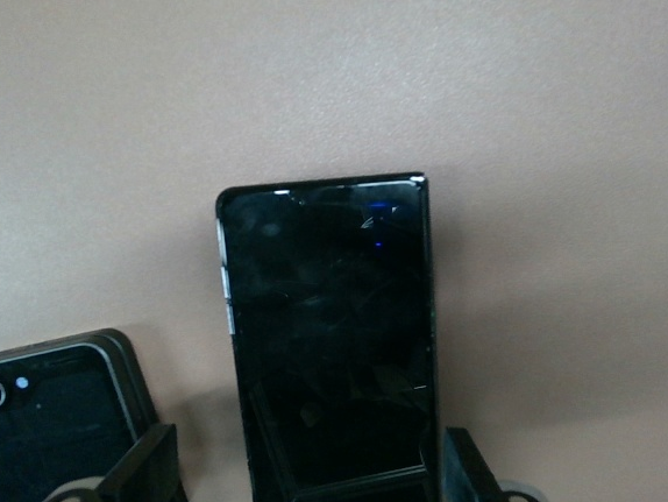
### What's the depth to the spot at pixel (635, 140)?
14.5 cm.

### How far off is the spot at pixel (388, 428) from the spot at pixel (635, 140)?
12.6 cm.

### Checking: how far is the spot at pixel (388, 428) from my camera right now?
15.4 cm.

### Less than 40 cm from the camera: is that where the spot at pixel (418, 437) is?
Yes.

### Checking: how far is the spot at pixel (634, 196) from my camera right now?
14.8 cm.

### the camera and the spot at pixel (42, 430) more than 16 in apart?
No.

